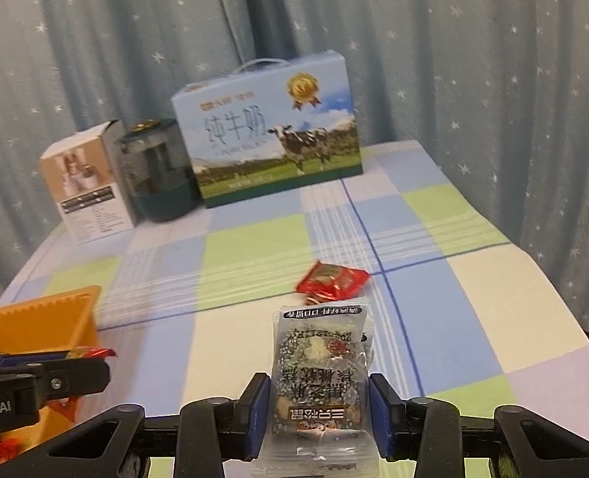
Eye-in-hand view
Q1. Is the separation between pixel (204, 423) and the camera under 3.8 centimetres? Answer yes or no.
A1. no

Q2. Is the separation between pixel (339, 377) and the camera under 25 centimetres? Answer yes or no.
A2. yes

Q3. Is the separation between pixel (421, 176) and the camera under 100 centimetres? Answer yes or no.
A3. yes

Q4. Is the separation between pixel (331, 76) and the camera under 31 centimetres? Answer yes or no.
A4. no

Q5. Is the separation between pixel (358, 234) and the camera under 30 centimetres? Answer yes or no.
A5. no

Q6. Is the separation between pixel (571, 451) and the camera under 10 centimetres? Answer yes or no.
A6. yes

